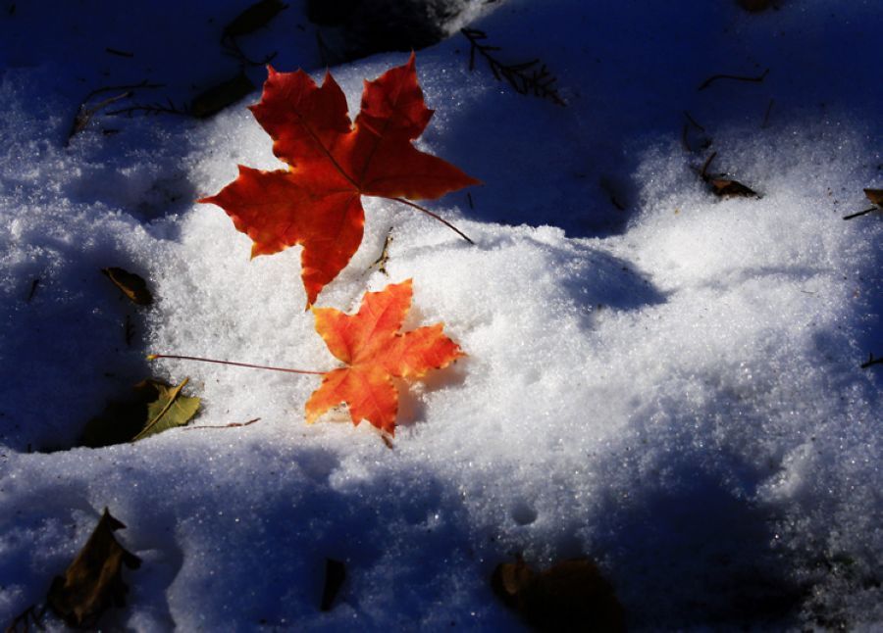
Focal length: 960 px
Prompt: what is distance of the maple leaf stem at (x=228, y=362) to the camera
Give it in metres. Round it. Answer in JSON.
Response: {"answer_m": 0.35}

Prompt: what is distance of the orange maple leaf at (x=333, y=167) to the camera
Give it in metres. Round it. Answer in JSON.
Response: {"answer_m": 0.35}

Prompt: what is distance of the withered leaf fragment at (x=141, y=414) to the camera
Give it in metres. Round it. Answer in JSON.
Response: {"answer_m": 0.35}

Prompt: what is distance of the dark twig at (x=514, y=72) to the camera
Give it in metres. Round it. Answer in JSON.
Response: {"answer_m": 0.42}

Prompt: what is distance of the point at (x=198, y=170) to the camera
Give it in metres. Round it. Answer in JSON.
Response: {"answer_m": 0.41}

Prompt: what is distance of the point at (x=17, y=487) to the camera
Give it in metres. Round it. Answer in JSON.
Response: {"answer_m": 0.30}

